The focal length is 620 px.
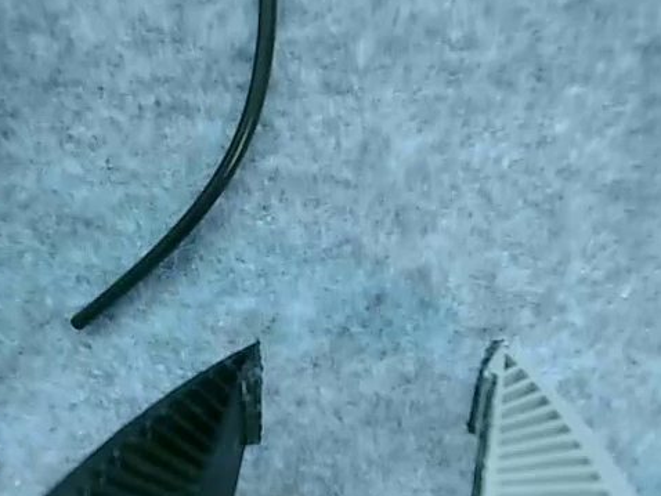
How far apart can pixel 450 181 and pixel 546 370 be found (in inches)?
1.76

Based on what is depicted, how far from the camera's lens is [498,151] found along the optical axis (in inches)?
4.96

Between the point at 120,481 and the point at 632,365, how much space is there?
0.103 meters

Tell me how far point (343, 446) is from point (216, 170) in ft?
0.214

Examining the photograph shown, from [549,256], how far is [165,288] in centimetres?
7.9

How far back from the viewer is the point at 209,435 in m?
0.100

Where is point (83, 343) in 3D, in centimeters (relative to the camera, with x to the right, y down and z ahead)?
(-5.3, 2.1, 13.2)

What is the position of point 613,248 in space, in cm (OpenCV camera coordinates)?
(5.6, 0.0, 12.9)

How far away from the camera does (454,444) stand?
13.5 centimetres

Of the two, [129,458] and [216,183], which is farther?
[216,183]

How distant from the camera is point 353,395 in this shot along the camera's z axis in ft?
0.436

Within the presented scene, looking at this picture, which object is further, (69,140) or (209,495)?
(69,140)

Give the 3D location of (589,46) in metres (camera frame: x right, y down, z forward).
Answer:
(0.049, -0.038, 0.123)

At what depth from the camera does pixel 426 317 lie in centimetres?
13.0

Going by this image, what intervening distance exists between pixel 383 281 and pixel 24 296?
0.251 feet

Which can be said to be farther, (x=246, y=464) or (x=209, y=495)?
(x=246, y=464)

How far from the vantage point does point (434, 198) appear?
0.127 metres

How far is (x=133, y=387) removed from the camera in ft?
0.436

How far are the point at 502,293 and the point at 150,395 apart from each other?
0.256ft

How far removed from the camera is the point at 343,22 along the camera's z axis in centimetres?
12.3

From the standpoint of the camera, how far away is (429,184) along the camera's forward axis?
0.127 metres
